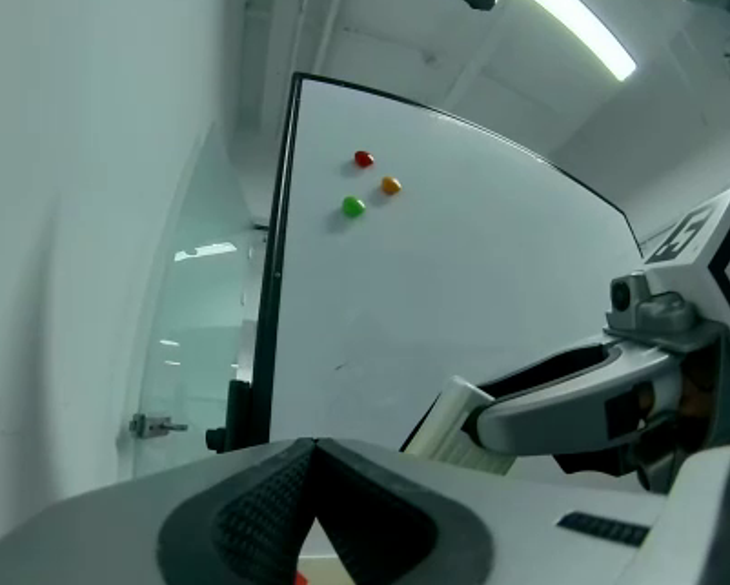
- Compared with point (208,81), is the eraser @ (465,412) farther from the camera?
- no
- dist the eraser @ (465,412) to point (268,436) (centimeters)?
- about 17 centimeters
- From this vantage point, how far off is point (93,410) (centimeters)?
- about 41 centimeters
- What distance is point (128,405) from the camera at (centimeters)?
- about 58 centimeters
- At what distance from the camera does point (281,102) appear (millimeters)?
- about 1967 millimeters
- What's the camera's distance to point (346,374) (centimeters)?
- about 27 centimeters
